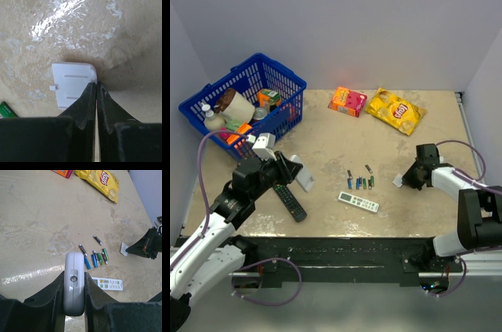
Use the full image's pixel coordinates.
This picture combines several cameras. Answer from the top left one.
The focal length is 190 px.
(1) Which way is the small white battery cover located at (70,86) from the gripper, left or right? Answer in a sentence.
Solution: To bring the tool in line with the small white battery cover located at (70,86), nudge it left.
